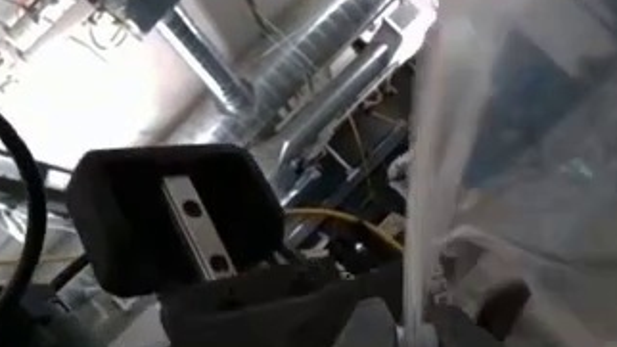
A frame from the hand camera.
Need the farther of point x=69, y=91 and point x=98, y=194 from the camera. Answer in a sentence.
Of point x=69, y=91 and point x=98, y=194, the one farther from the camera is point x=69, y=91.
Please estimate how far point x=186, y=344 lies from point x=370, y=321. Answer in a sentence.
The vector from point x=186, y=344 to point x=370, y=321 has a length of 7.5cm.
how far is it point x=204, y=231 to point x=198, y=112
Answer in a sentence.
Point x=198, y=112 lies at a distance from point x=204, y=231 of about 412.3cm.
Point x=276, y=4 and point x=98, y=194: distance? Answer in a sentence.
Point x=98, y=194 lies at a distance from point x=276, y=4 of about 411.7cm.
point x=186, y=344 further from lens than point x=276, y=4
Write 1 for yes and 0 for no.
0
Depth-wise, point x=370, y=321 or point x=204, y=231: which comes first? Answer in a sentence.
Between point x=370, y=321 and point x=204, y=231, the one closer to the camera is point x=370, y=321.
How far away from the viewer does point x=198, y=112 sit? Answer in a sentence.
The camera is separated from point x=198, y=112 by 423.3cm.
